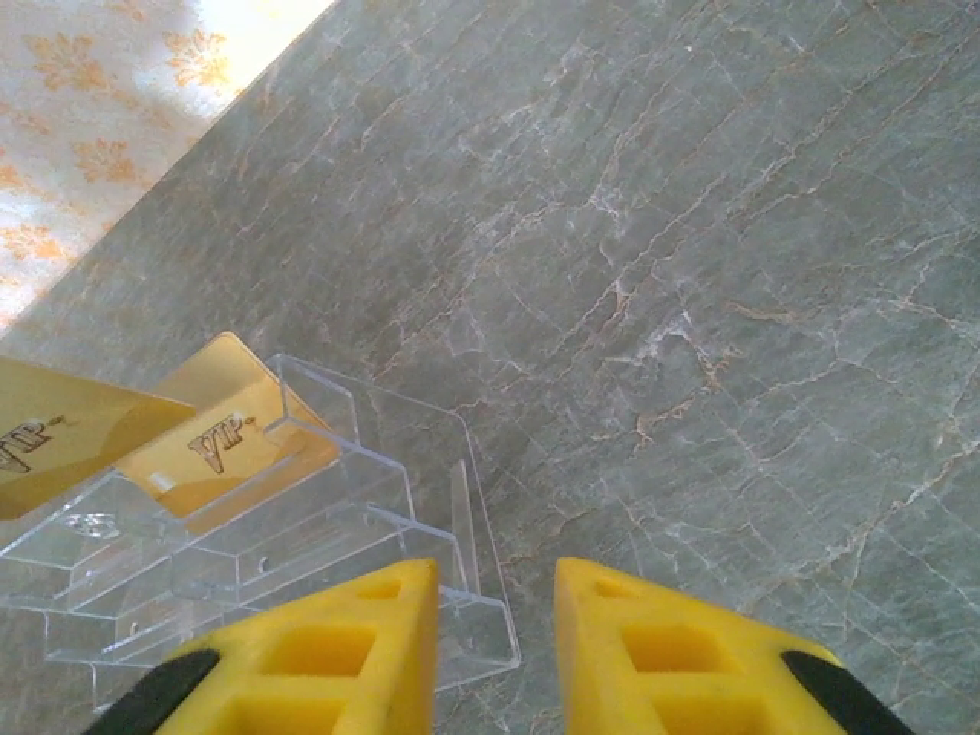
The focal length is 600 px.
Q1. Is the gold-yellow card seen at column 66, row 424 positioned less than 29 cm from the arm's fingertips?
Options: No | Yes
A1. Yes

